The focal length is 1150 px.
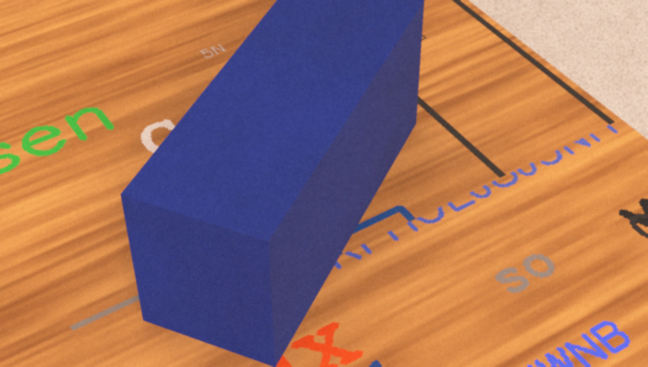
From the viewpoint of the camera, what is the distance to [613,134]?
16.03 inches

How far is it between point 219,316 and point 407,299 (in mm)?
61

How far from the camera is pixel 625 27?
187.8cm

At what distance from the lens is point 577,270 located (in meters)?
0.361

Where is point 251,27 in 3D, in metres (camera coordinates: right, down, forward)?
(-0.029, -0.062, 0.455)

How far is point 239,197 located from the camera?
0.309 m

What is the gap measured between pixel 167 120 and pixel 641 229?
169mm

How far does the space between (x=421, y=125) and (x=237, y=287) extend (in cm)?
12.3

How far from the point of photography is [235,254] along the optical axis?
30.7 centimetres

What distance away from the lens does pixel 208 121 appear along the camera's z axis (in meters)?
0.332

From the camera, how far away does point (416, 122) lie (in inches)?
16.24

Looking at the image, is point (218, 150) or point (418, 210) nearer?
point (218, 150)

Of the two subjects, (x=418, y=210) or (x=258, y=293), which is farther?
(x=418, y=210)

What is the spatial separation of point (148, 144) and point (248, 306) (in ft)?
0.348

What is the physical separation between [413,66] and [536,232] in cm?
6.9

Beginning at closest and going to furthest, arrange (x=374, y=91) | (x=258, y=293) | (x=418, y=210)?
(x=258, y=293)
(x=374, y=91)
(x=418, y=210)

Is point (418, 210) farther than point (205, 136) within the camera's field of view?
Yes

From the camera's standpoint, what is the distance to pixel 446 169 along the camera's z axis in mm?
395

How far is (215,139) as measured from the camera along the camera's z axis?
326 mm

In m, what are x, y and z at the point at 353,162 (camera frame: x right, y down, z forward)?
(0.009, -0.006, 0.351)

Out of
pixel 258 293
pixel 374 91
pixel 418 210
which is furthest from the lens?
pixel 418 210

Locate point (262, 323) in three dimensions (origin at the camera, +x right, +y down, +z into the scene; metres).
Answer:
(-0.017, 0.039, 0.323)

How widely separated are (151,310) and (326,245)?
5.6cm
